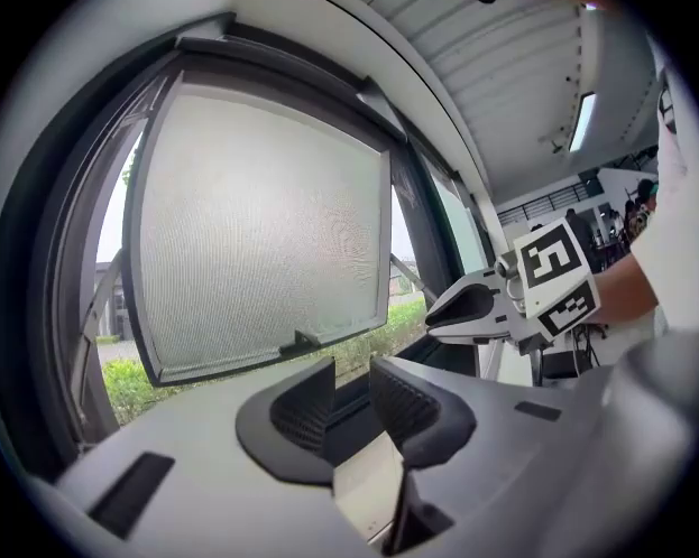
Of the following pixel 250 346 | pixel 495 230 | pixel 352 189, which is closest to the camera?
pixel 250 346

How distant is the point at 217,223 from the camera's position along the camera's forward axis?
332mm

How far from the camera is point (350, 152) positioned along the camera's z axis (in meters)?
0.547

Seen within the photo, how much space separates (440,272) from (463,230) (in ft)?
4.079

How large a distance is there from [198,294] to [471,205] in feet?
8.517

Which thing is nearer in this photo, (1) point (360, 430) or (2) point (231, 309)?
(1) point (360, 430)

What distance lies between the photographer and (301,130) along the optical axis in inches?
16.31

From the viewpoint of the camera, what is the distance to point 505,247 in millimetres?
2100

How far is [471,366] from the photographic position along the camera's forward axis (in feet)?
1.582

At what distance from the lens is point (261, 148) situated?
35.9 cm

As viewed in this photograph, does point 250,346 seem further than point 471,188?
No

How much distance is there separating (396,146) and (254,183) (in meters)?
0.591

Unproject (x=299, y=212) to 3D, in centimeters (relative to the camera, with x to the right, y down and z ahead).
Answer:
(-14.7, -19.4, 46.3)

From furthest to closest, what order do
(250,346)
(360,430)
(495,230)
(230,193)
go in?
(495,230)
(250,346)
(230,193)
(360,430)

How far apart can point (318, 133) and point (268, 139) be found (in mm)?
176

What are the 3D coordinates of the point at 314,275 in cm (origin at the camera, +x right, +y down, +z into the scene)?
(-11.0, -1.2, 52.8)

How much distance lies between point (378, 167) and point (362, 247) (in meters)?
0.370

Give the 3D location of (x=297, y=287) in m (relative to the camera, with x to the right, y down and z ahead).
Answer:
(-0.155, 0.025, 0.495)

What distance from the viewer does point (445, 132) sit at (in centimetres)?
119.5

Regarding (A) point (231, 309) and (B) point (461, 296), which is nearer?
(B) point (461, 296)

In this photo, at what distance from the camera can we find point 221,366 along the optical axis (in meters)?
0.343

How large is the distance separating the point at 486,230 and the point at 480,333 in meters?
3.119

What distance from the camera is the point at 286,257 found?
18.14 inches
